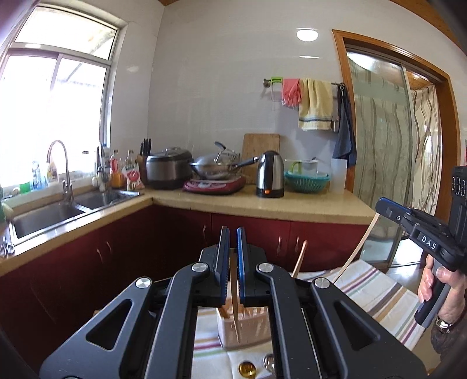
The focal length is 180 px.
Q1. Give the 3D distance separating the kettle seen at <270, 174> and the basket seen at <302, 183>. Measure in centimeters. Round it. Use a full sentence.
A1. The straight-line distance between the kettle seen at <270, 174> and the basket seen at <302, 183> is 24 centimeters.

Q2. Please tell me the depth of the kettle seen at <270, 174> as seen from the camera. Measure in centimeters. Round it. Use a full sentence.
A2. The kettle seen at <270, 174> appears at a camera distance of 87 centimeters.

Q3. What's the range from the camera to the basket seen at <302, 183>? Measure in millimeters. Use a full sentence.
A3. Relative to the camera, the basket seen at <302, 183> sits at a depth of 967 millimeters.

